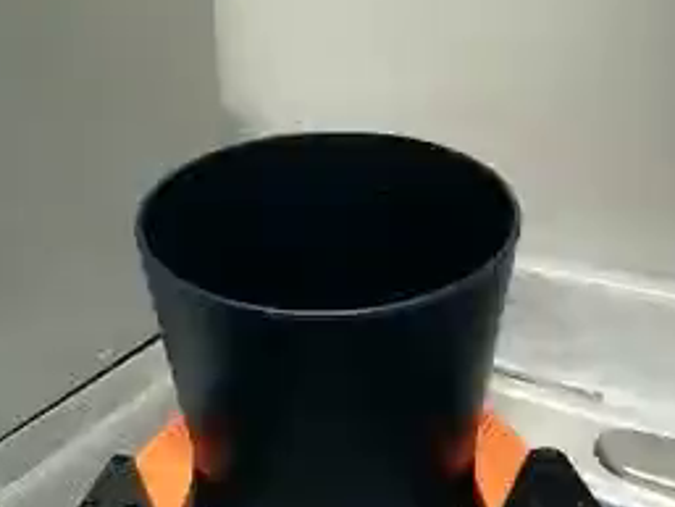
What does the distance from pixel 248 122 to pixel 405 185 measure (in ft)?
1.561

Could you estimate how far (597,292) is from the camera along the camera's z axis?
48.6cm

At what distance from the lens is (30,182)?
1.279 ft

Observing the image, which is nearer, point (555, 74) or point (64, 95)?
point (64, 95)

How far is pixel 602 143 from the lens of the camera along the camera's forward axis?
1.549 ft

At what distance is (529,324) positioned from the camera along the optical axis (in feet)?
1.694

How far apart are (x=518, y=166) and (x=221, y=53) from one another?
0.293 metres

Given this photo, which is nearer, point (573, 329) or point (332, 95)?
point (573, 329)

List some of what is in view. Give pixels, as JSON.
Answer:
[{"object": "dark navy cup", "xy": [348, 447]}]

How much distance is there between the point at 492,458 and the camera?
14.8 cm

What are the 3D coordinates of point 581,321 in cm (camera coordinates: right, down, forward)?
(19.4, 5.7, 49.6)

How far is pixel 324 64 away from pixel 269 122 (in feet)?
0.267

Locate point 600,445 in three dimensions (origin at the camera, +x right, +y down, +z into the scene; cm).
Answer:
(18.7, 13.8, 43.4)

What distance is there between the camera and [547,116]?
19.07 inches

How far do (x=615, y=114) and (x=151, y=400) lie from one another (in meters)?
0.410

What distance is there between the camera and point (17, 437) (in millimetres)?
407

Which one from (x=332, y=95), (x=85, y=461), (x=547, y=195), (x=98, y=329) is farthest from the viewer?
(x=332, y=95)

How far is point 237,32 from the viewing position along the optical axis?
0.586 metres
